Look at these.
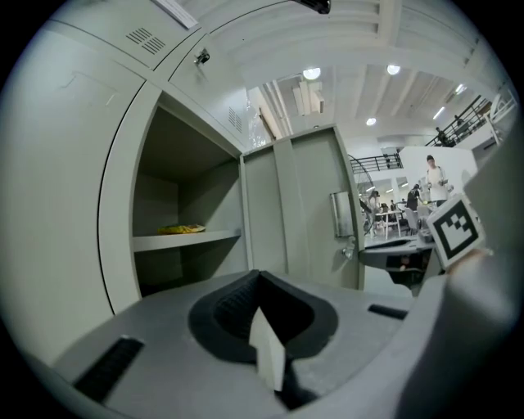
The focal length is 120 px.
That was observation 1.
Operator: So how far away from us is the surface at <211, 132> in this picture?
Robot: About 22.2 cm
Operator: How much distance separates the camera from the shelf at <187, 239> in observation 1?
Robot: About 20.1 cm
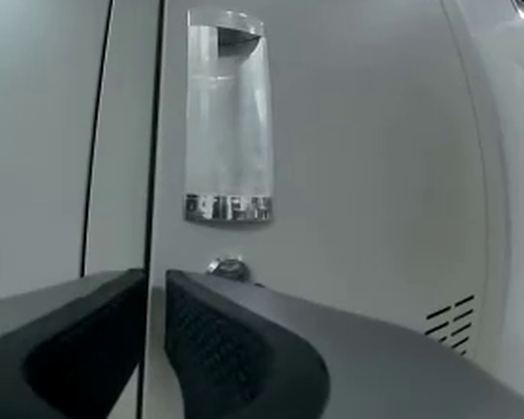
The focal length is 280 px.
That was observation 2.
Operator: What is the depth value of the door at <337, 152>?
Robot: About 16.8 cm
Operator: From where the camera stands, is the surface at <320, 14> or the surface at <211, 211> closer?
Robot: The surface at <211, 211>
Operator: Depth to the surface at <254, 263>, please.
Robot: About 14.9 cm
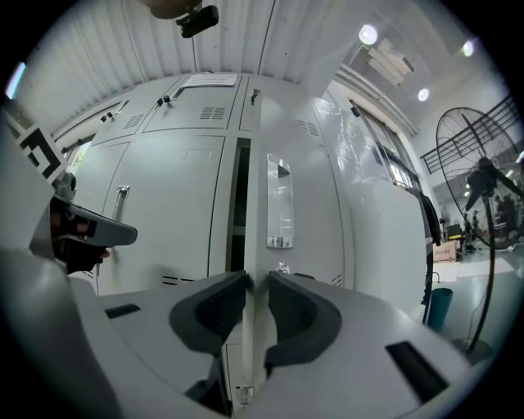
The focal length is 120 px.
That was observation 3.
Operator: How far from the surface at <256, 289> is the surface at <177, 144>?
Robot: About 33.2 cm
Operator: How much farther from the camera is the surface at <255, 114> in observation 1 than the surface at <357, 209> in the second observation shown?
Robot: 55.0 cm
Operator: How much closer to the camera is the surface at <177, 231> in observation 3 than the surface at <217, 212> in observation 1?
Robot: 20.8 cm
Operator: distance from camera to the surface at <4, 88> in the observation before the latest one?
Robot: About 9.7 cm
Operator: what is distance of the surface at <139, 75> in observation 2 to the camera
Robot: About 12.5 cm
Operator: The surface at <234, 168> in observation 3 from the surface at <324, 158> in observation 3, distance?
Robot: About 24.4 cm
